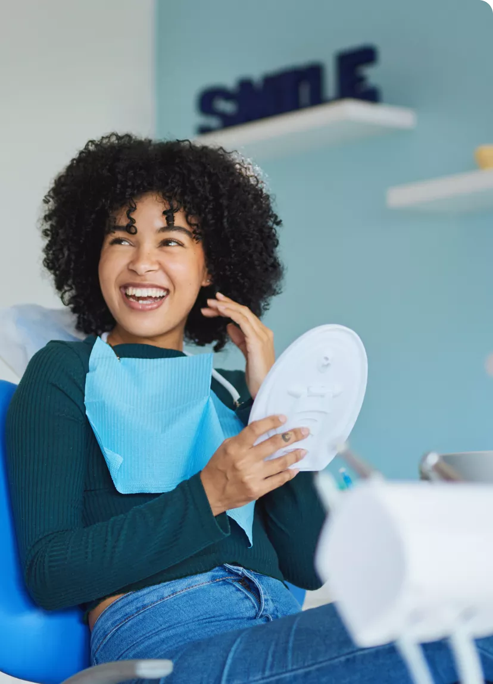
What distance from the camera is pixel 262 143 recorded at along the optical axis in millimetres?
3133

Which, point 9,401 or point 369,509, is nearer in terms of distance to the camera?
point 369,509

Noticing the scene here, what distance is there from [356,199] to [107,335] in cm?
179

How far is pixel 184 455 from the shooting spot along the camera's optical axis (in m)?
1.23

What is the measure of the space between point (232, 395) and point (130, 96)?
263 cm

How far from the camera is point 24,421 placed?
115 centimetres

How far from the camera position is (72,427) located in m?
1.17

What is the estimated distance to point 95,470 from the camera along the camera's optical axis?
3.97 feet

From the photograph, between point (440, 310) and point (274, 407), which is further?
point (440, 310)

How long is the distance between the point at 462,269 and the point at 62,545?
1986 mm

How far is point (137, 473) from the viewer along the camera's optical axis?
118 centimetres

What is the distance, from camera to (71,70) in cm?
365

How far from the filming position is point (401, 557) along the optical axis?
476mm

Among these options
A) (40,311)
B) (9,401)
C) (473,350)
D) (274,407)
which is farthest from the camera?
(473,350)

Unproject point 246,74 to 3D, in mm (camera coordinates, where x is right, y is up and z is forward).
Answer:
(-1, 1003, 3461)

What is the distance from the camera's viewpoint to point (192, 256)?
1459mm

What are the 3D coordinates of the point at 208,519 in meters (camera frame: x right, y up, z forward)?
(-0.04, -0.20, 1.06)

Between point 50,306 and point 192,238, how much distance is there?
6.89 ft

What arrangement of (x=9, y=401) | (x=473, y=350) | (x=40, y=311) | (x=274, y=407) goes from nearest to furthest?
1. (x=274, y=407)
2. (x=9, y=401)
3. (x=40, y=311)
4. (x=473, y=350)

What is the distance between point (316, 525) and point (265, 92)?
2.13 m

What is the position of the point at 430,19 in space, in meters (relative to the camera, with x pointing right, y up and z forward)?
(0.57, 1.00, 2.86)

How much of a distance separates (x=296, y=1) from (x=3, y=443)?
2.52 meters

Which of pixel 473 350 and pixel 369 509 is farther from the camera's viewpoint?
pixel 473 350
